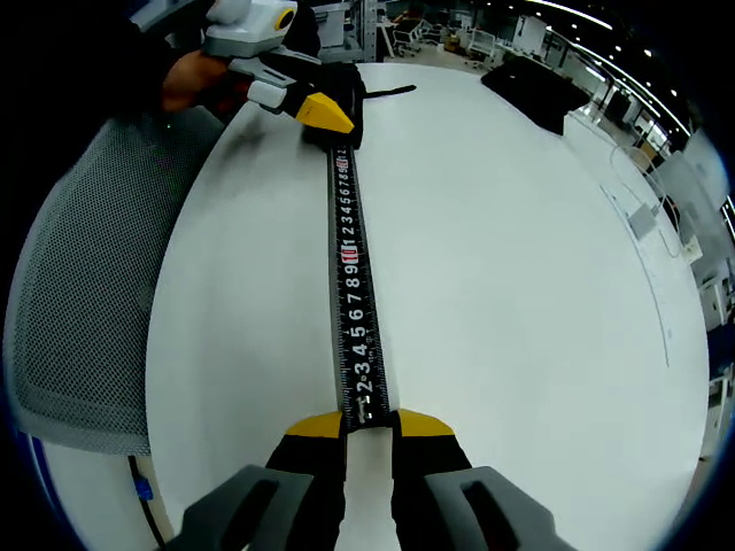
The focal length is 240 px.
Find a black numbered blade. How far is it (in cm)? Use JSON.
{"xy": [365, 408], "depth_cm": 10.5}
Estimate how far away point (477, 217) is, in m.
0.176
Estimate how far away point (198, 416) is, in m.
0.119
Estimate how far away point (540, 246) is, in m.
0.167
